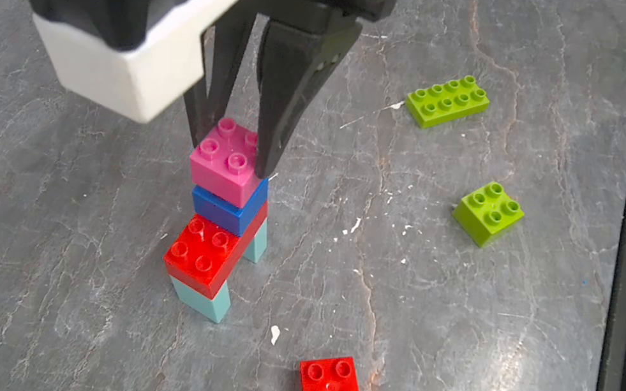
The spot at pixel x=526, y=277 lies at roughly 31.2 cm from the camera.
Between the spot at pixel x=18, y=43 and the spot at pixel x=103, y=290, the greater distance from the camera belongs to the spot at pixel x=18, y=43.
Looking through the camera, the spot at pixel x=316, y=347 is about 26.8 cm away.
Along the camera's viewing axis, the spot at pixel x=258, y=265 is 29.4 cm out.
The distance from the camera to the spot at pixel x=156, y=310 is 26.9 cm.
